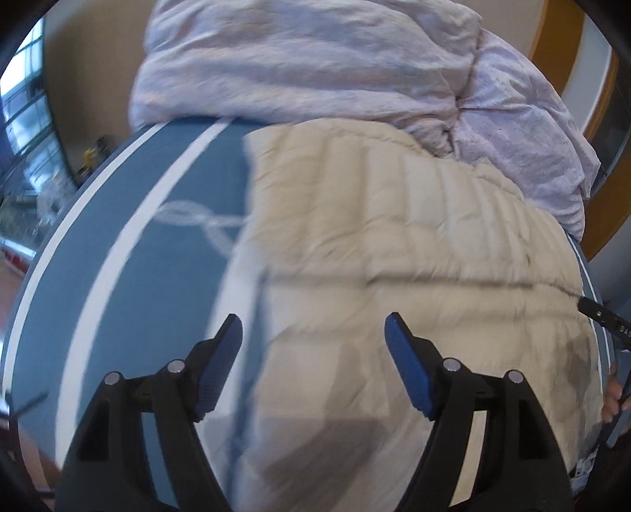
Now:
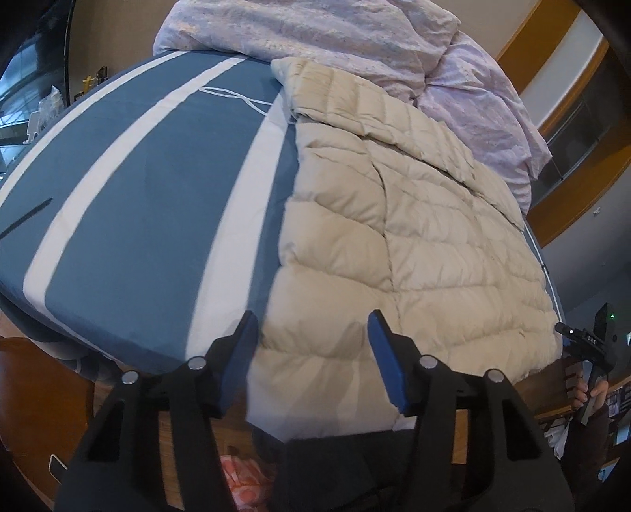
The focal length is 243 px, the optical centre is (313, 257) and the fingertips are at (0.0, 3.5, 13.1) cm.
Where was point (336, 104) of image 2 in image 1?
[324, 228]
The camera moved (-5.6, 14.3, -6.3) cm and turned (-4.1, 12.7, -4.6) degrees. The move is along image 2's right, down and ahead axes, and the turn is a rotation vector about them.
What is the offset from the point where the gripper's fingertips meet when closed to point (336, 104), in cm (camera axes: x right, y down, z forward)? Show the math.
In image 1: (324, 228)
Lens distortion: too large to triangulate
Estimated depth ≈ 24.7 cm
Right of the camera ≈ 2.7 cm
Down from the camera ≈ -18.3 cm
From the fingertips = (right, down, depth) - fingertips = (2.7, -18.3, 24.7) - (0.0, 3.5, 13.1) = (2.7, -21.8, 11.6) cm
Would closing now pinch that exact spot? no
